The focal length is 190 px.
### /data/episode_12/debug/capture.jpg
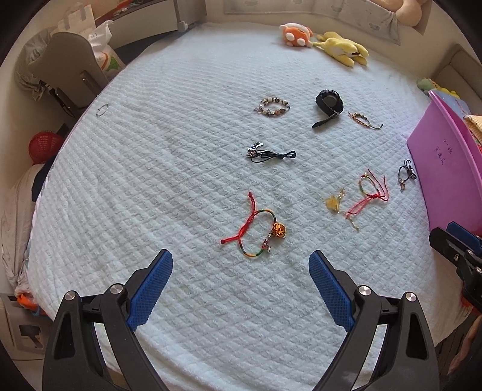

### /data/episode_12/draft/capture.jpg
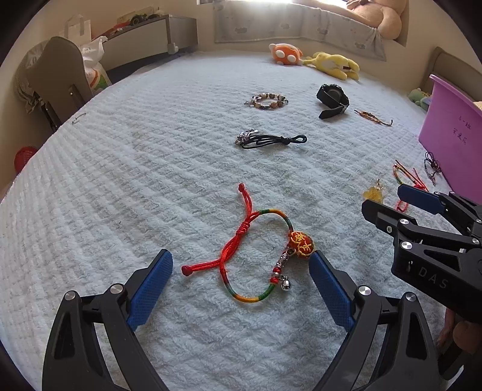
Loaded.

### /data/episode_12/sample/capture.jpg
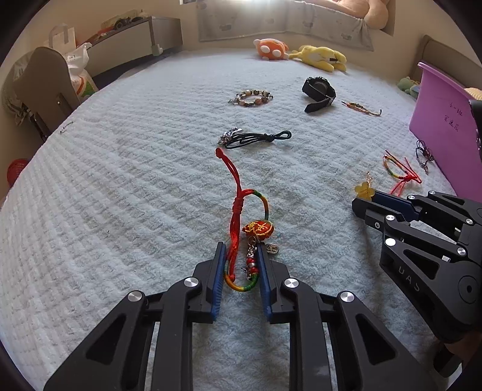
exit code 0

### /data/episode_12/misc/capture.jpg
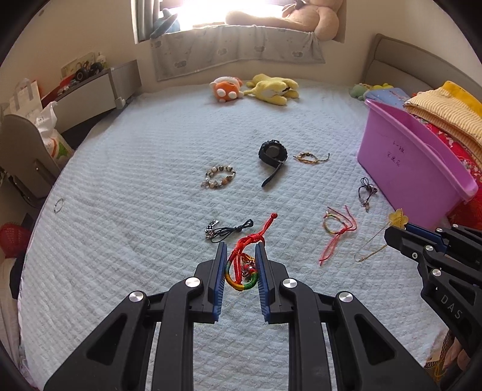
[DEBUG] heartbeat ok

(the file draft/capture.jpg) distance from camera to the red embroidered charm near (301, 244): 5 inches
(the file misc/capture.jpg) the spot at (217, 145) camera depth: 19 inches
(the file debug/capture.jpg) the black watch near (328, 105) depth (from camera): 14 inches
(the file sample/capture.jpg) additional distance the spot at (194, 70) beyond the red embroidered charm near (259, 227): 13 inches
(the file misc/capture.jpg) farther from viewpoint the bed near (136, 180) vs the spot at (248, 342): the bed near (136, 180)
